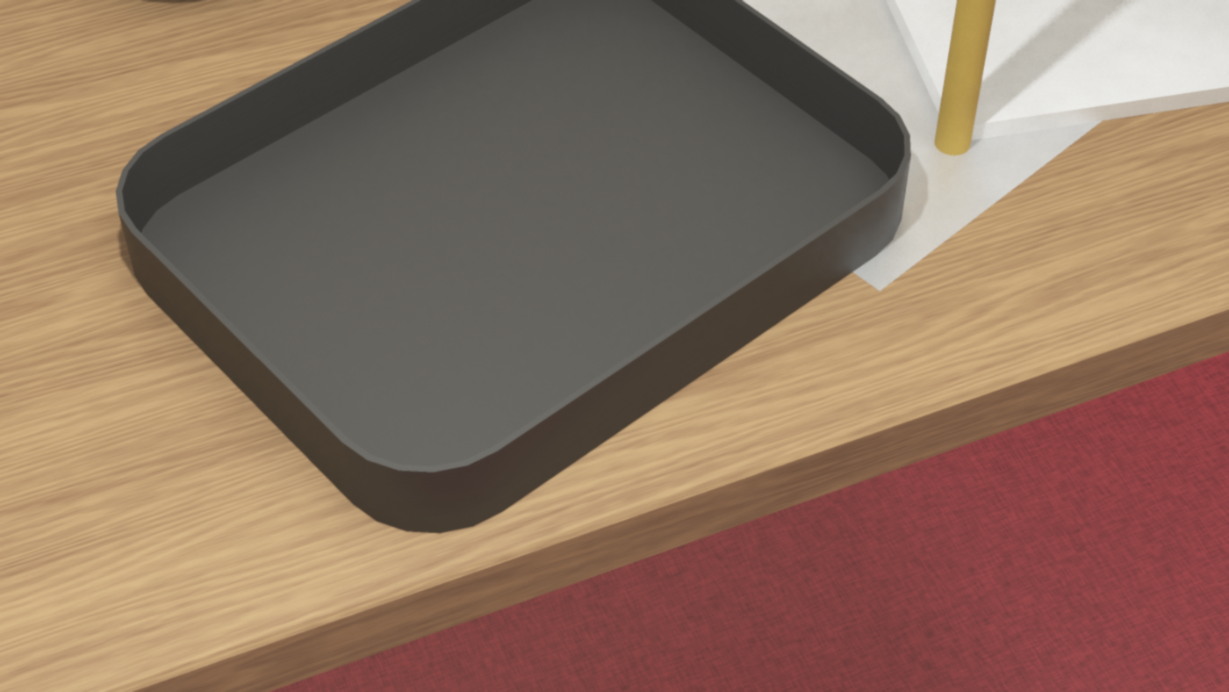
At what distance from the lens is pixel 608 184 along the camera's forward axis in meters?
0.761

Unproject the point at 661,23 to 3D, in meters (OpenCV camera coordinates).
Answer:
(0.019, -0.129, 0.821)

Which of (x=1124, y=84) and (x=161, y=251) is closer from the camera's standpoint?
(x=161, y=251)

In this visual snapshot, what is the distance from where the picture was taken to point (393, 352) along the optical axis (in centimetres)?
70.7

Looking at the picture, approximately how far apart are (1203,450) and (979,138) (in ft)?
3.803

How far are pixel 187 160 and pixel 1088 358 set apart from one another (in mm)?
331

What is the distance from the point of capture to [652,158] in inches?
30.31

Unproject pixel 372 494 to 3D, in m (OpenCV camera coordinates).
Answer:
(-0.077, 0.047, 0.652)

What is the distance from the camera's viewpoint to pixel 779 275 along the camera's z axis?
27.53 inches

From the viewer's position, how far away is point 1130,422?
73.94 inches

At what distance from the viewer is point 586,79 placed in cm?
79.9

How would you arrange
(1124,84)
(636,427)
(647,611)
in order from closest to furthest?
(636,427) → (1124,84) → (647,611)

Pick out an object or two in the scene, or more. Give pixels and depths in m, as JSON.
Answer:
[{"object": "tray", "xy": [506, 231], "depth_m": 0.745}]

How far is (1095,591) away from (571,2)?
107.9 centimetres

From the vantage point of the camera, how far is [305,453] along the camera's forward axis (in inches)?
26.73

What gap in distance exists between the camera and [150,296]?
0.726m

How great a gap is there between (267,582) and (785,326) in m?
0.201

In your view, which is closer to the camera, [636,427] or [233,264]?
[636,427]
